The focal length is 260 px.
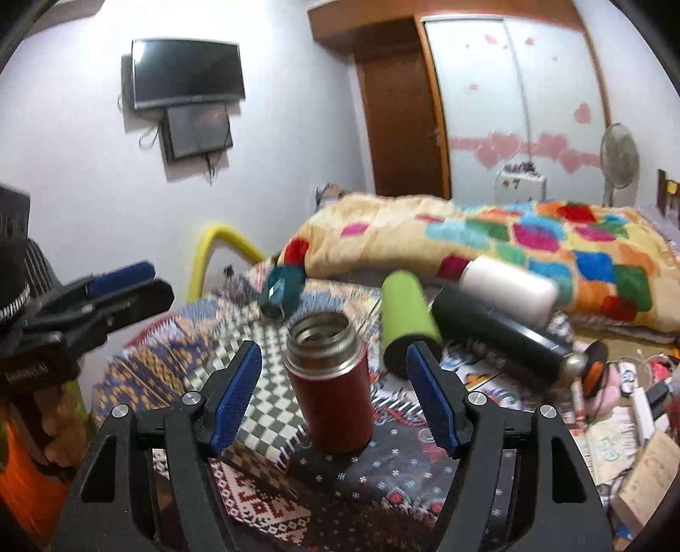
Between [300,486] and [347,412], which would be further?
[300,486]

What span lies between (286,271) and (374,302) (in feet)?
0.515

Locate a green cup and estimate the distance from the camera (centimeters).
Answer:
(408, 314), 28.1 centimeters

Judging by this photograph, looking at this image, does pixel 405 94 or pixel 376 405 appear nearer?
pixel 376 405

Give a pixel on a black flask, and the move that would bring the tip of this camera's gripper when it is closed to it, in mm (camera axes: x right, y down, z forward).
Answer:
(502, 336), offset (177, 21, 102)

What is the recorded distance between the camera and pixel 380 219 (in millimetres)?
802

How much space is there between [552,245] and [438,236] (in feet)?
1.242

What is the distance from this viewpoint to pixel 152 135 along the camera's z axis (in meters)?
0.906

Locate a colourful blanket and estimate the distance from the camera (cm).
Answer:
(510, 246), 58.7 cm

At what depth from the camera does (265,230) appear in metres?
1.683

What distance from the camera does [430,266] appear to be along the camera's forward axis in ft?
1.965

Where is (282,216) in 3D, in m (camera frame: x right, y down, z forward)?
(-0.354, -0.462, 1.806)

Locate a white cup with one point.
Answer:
(510, 289)

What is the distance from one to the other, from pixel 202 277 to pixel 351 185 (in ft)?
6.054

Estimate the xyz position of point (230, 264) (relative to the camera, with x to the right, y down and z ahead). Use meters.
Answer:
(-0.607, -0.105, 1.488)

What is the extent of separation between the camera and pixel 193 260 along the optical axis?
1256 millimetres

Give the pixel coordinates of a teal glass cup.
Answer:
[285,289]

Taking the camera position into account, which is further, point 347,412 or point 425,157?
point 425,157

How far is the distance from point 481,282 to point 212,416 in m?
0.337

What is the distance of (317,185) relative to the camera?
209.8 centimetres

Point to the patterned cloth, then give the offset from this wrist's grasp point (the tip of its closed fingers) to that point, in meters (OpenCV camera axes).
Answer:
(264, 399), offset (-0.079, 0.098, 0.143)

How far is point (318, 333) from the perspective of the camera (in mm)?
170

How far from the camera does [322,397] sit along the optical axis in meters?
0.162
